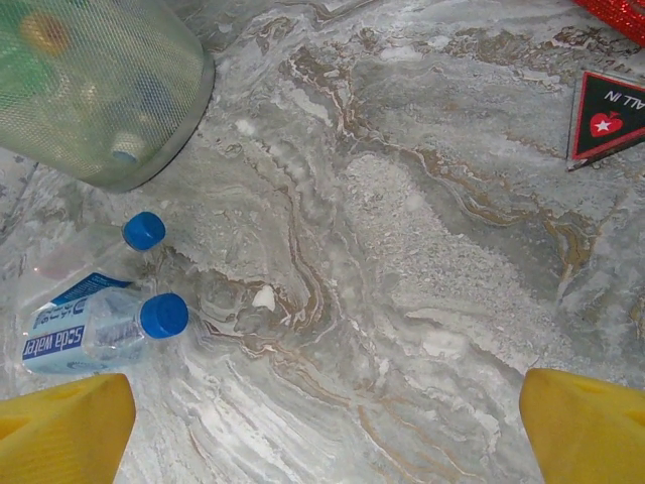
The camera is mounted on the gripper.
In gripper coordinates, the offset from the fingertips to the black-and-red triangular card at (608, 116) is 15.4 centimetres right, 4.4 centimetres up and 15.0 centimetres forward.
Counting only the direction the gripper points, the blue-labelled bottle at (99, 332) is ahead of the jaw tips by 16.3 centimetres.
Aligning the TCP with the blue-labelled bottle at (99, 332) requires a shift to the left.
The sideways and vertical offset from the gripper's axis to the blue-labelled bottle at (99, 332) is 16.6 centimetres left and 11.0 centimetres down.
